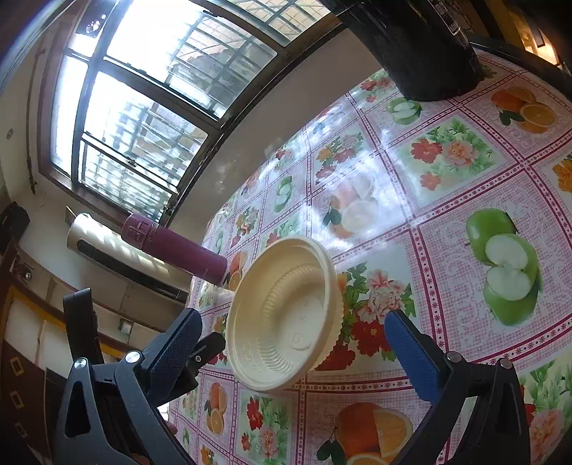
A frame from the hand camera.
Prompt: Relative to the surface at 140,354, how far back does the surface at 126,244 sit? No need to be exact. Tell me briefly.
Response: 1487 mm.

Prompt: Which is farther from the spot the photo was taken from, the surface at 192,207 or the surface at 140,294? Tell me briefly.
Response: The more distant is the surface at 140,294.

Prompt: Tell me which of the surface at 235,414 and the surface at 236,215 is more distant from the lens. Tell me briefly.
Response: I think the surface at 236,215.

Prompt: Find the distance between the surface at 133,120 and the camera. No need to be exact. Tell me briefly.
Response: Depth: 1033 mm.

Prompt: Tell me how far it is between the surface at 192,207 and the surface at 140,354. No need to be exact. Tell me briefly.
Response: Around 1649 mm.

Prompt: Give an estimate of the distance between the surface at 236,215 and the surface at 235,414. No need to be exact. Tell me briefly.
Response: The distance is about 426 mm.

